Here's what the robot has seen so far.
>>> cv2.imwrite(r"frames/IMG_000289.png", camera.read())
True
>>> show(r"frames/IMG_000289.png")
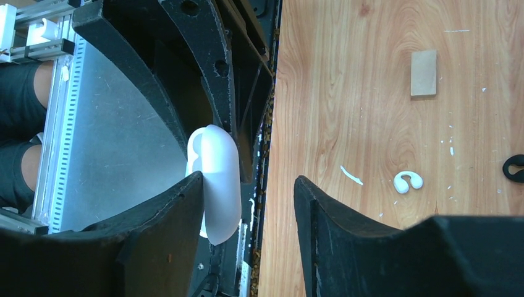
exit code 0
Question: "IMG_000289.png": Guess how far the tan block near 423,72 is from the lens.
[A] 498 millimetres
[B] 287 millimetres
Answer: [B]

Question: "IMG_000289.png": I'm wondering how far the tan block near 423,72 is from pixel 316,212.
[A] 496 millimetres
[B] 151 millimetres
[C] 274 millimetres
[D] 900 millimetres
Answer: [C]

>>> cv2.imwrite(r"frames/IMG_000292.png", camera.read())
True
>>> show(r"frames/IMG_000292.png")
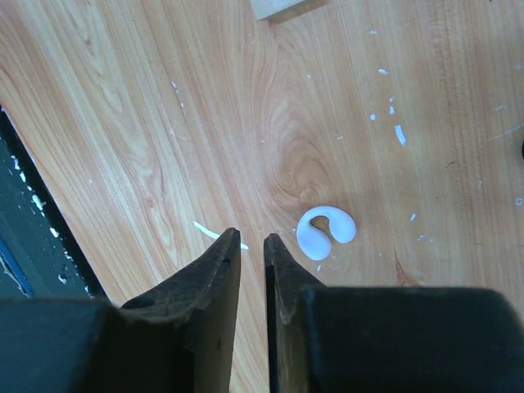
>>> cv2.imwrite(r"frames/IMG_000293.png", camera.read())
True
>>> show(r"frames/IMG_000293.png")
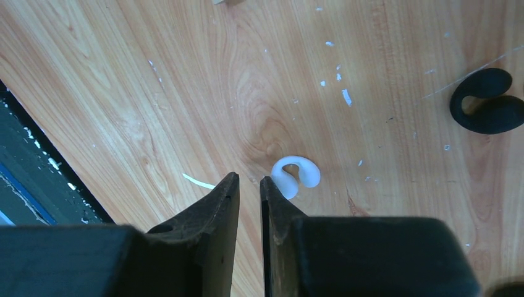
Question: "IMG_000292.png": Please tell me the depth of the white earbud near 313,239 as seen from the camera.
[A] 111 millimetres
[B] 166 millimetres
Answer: [B]

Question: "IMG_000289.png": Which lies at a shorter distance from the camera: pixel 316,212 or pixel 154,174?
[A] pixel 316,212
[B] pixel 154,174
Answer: [A]

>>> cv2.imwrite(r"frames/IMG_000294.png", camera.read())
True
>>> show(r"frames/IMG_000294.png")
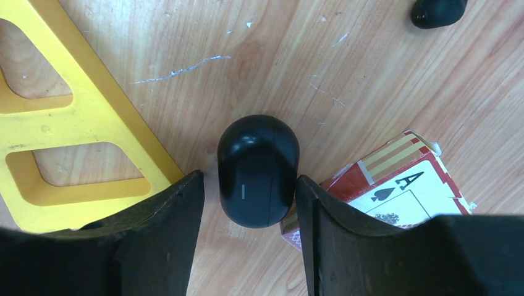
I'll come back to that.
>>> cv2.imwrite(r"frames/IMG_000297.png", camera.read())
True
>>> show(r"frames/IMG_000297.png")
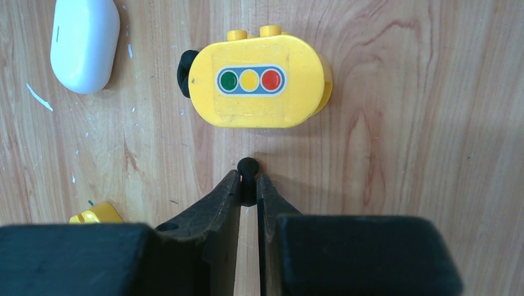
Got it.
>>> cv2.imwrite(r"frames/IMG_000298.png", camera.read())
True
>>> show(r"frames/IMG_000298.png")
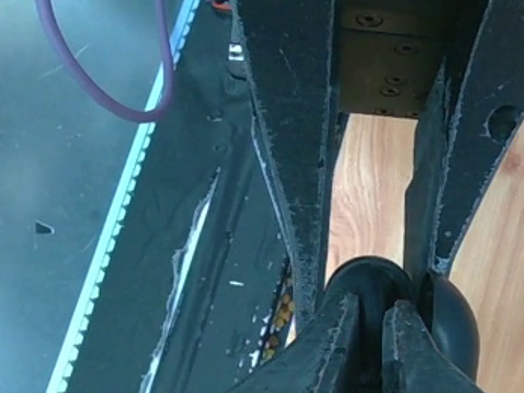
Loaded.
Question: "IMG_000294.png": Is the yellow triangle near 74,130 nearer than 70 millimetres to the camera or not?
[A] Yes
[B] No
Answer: [B]

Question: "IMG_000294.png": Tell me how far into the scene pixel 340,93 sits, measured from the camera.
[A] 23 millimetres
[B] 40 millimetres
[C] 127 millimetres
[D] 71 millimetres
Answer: [C]

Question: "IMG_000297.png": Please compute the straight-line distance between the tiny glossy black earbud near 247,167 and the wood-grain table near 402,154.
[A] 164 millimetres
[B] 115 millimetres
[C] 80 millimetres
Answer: [C]

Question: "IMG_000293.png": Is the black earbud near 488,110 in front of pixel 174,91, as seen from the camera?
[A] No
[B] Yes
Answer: [B]

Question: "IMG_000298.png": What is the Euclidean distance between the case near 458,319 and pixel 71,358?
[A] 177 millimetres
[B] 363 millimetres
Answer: [B]

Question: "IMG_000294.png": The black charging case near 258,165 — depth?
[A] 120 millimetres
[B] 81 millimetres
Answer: [A]

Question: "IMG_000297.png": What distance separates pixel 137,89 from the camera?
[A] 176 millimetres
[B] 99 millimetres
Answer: [A]

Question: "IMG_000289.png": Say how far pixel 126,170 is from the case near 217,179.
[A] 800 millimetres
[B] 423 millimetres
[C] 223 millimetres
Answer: [B]

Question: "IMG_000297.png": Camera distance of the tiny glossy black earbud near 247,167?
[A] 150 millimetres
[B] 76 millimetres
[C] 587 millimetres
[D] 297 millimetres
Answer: [A]

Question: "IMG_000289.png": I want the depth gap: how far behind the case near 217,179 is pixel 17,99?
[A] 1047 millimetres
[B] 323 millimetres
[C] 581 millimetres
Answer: [C]

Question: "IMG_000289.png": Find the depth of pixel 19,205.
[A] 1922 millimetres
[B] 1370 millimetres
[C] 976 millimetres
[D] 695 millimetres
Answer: [D]

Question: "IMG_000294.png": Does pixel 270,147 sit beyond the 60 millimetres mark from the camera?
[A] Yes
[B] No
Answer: [A]

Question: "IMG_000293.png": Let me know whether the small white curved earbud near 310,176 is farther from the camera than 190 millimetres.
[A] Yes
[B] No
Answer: [B]

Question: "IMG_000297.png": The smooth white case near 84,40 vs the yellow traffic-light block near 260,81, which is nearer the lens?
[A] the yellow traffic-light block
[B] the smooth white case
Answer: [A]

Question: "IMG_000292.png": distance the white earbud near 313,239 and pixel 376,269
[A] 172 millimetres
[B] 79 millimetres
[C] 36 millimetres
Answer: [C]

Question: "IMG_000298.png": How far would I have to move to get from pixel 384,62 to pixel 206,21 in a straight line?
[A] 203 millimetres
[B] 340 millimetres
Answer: [B]

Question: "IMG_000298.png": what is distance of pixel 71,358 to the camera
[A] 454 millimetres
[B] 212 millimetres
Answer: [A]

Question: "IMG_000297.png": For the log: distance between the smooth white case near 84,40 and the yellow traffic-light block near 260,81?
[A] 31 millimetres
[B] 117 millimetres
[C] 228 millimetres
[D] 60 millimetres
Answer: [B]

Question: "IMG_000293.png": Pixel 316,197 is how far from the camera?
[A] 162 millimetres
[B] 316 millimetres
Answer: [A]

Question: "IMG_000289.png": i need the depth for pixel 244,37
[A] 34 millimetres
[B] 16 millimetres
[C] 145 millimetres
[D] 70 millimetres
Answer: [C]

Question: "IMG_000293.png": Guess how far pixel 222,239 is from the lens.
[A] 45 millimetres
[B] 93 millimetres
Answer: [B]

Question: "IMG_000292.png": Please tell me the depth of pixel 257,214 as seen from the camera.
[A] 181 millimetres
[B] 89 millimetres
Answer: [A]

